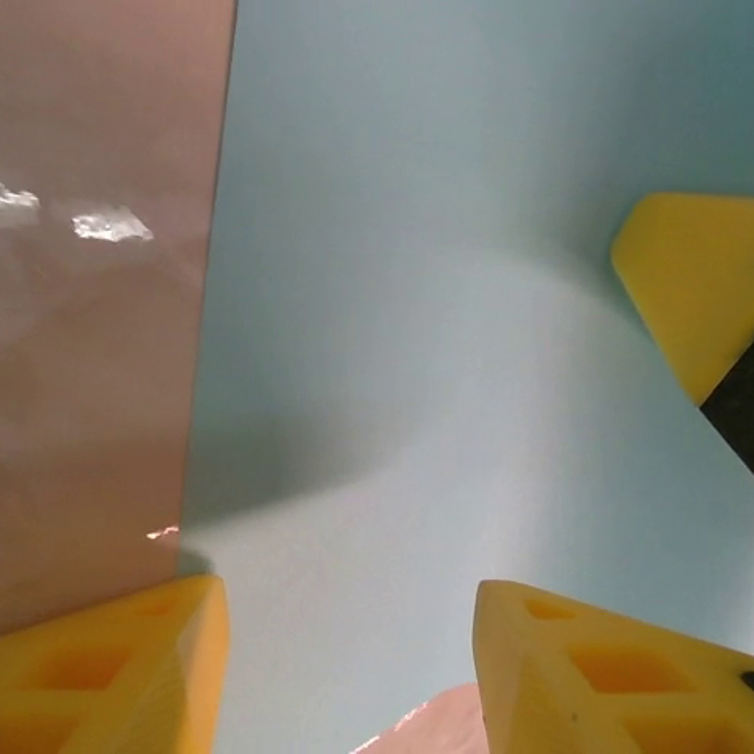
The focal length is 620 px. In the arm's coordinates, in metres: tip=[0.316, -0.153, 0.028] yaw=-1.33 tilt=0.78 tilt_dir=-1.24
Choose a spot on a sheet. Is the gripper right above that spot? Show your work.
Sheet: at (404, 313)
Where the gripper would land: (287, 560)
Error right in the picture ≈ 0.026 m
Error up in the picture ≈ 0.038 m
Picture right, in the arm's axes = (cos(yaw), sin(yaw)) = (cos(-1.33), sin(-1.33)) = (0.238, -0.971)
Picture up, in the arm's axes = (-sin(yaw), cos(yaw)) = (0.971, 0.238)
Move = error right × picture right + error up × picture up = 0.026 × (0.238, -0.971) + 0.038 × (0.971, 0.238) = (0.043, -0.016) m
New position = tip + move = (0.316, -0.153) + (0.043, -0.016) = (0.359, -0.169) m
Length of the move = √(0.043² + (-0.016)²) = 0.046 m
Lined up (within 0.02 m)? 0.046 ≥ 0.02, so no
